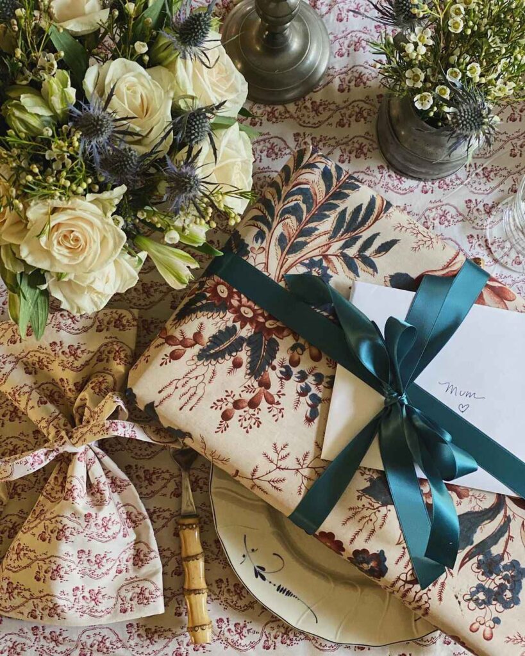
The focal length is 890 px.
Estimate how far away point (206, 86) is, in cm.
65.2
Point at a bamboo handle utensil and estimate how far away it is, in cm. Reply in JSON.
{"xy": [192, 555], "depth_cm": 82.7}
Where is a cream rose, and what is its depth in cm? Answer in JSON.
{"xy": [74, 234], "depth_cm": 62.4}
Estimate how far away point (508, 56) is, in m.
0.72
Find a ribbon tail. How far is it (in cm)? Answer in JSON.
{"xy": [407, 493], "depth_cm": 74.6}
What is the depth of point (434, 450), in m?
0.73
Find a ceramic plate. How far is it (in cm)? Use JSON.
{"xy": [304, 573], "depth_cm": 83.0}
